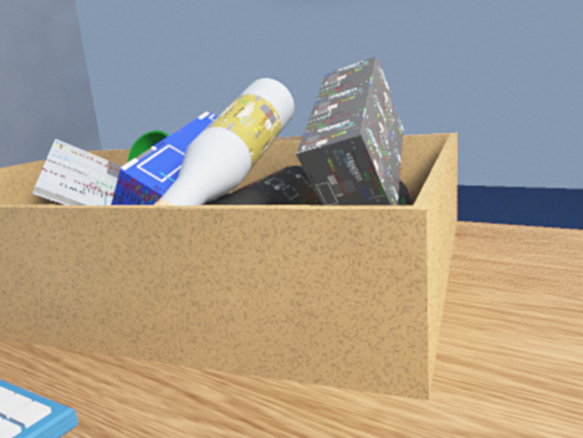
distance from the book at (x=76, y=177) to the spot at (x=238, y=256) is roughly 404 millimetres
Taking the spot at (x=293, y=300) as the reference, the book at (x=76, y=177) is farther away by 319 millimetres.
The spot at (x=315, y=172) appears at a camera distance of 439 millimetres.
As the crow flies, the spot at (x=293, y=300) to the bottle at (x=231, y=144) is 193 millimetres.
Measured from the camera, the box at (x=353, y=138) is 408 millimetres away.
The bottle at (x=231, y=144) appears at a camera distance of 450 millimetres.
